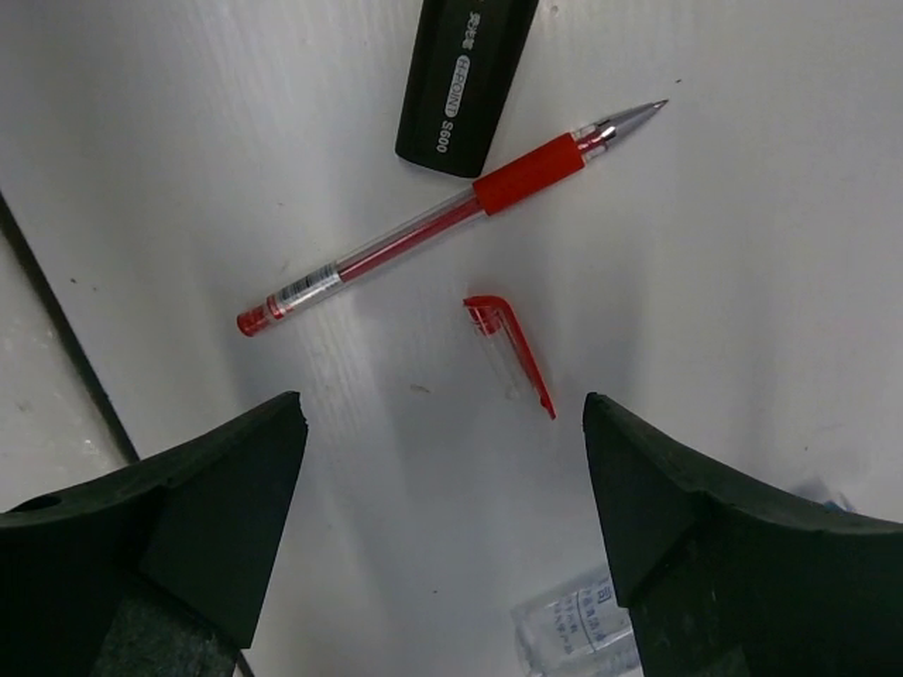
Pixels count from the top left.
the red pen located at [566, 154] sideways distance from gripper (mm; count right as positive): +33
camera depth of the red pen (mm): 146
